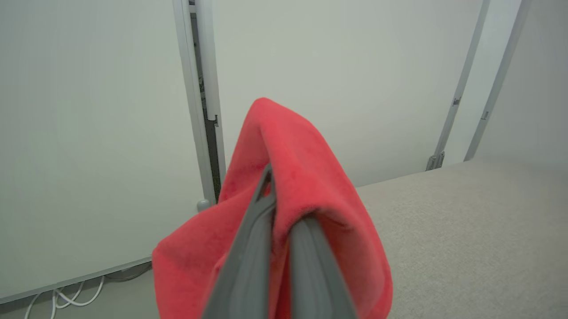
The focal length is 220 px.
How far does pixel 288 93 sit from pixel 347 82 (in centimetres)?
20.7

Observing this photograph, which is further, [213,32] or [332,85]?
[332,85]

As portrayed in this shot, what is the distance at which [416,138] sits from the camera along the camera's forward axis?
3.141ft

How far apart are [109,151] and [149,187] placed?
0.133 m

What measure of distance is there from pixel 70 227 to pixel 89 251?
3.70 inches

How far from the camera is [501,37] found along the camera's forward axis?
76.4cm

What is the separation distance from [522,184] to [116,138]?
1045 mm

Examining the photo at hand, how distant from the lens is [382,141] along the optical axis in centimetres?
88.1

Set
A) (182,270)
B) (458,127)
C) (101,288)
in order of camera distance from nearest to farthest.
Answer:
(182,270) → (101,288) → (458,127)

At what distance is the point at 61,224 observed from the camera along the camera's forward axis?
51.6 centimetres

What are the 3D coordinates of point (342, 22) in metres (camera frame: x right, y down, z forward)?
(0.168, -0.378, 0.593)

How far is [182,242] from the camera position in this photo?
0.132 meters

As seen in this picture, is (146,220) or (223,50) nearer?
(223,50)

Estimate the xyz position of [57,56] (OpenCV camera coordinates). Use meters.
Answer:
(-0.434, -0.197, 0.394)

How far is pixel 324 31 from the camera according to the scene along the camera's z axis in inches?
23.04

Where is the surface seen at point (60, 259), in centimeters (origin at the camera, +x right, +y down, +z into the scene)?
(-59.5, 27.3, 54.8)

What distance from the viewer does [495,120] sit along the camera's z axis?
2.838 ft

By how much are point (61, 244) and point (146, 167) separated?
0.303 metres

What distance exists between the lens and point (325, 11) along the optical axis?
1.842 feet

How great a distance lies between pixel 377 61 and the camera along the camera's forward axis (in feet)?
2.292

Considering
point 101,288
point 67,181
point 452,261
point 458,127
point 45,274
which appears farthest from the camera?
point 458,127

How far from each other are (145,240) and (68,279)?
0.231m

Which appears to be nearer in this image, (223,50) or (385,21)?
(223,50)
